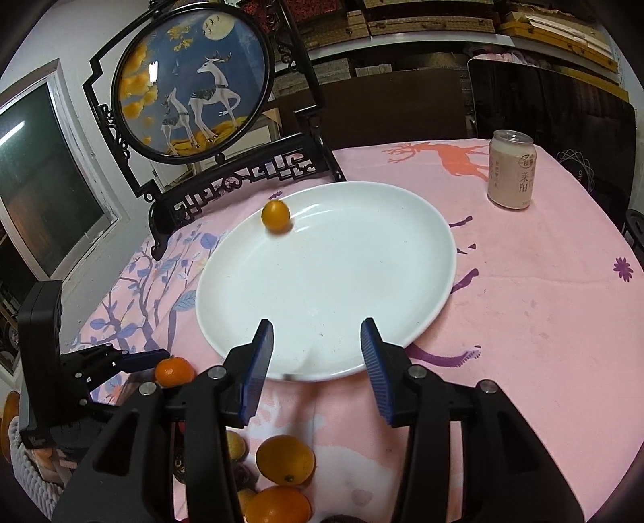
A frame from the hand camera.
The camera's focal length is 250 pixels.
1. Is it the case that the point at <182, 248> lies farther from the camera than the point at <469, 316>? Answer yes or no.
Yes
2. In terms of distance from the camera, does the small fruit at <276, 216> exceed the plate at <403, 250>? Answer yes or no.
Yes
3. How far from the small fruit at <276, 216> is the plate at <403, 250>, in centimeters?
Close to 15.7 cm.
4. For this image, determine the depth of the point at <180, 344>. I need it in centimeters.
Somewhere near 23.3 cm.
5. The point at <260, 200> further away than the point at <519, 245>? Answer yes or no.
Yes
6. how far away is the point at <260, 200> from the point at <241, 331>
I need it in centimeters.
My estimate is 28.1 cm.
